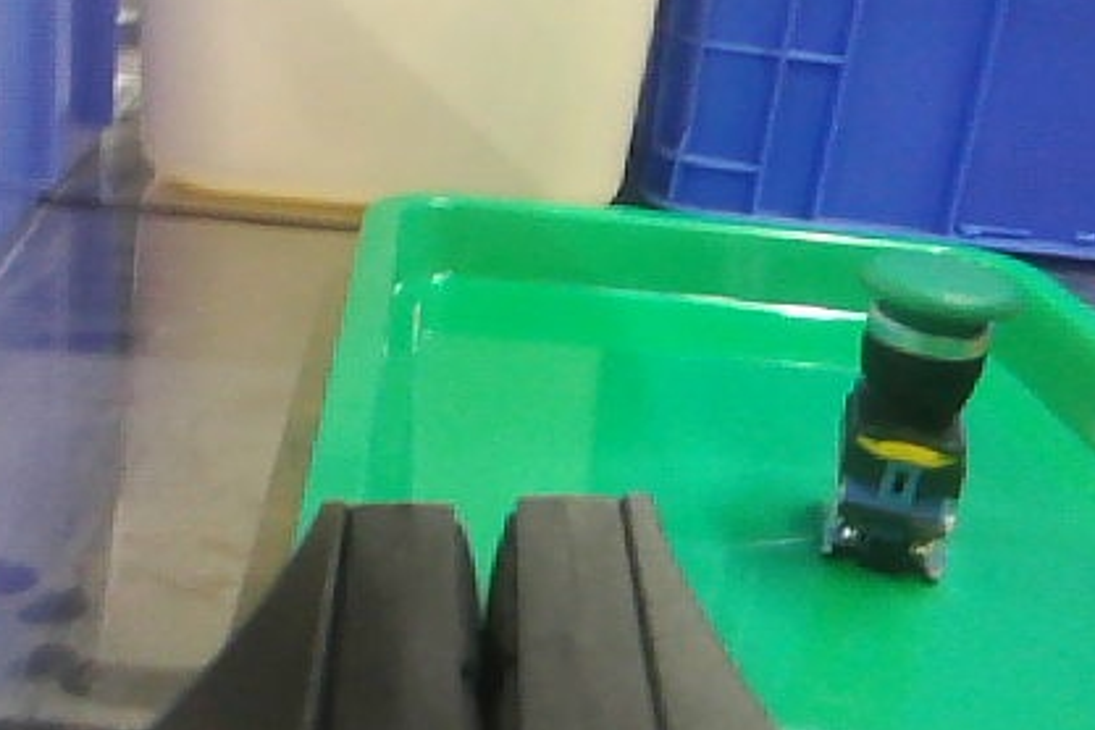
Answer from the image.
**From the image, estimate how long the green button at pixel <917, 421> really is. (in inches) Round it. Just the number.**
3

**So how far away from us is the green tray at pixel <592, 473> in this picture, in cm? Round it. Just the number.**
36

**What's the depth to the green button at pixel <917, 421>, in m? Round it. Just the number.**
0.31

